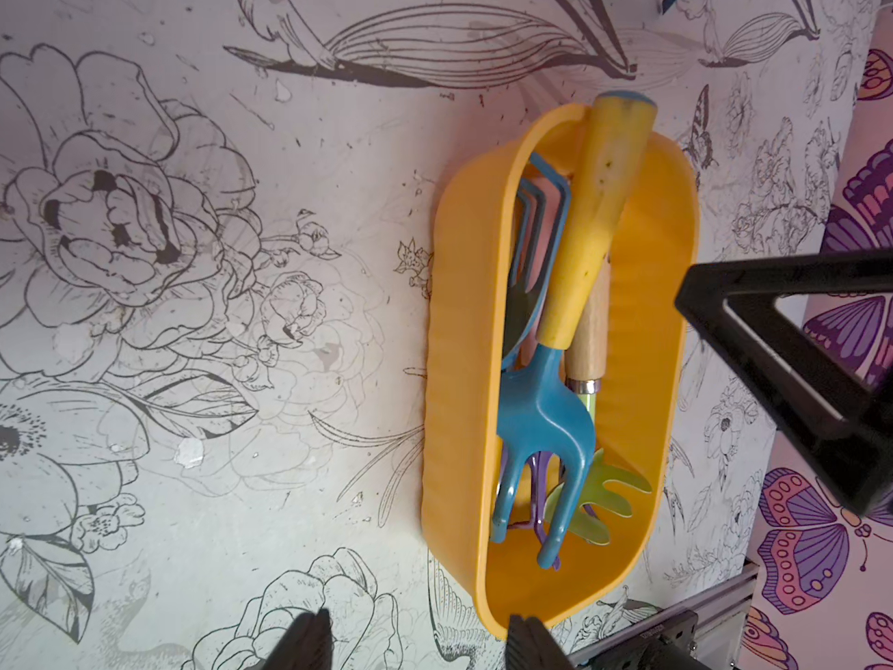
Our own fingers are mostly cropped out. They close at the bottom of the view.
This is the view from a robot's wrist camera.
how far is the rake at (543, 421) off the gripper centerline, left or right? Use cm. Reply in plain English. The lateral shift required before the jaws line up with the rake at (543, 421) is 6.1 cm to the right.
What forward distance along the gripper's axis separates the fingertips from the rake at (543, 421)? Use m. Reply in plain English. Looking down the gripper's axis, the fingertips are behind the rake at (543, 421) by 0.136 m.
